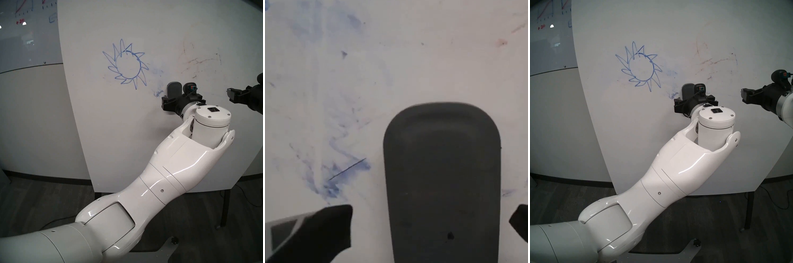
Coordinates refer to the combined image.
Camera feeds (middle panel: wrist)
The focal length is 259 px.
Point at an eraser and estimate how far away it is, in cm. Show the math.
Location: (441, 206)
Endpoints: (388, 208), (500, 204)
Apparent size = √((500 - 388)² + (208 - 204)²) = 112 px
True size ≈ 5.9 cm
Distance = focal length × true size / apparent size = 259 × 5.9 / 112 = 13.6 cm
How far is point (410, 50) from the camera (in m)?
0.138
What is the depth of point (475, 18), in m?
0.133
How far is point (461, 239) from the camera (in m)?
0.137
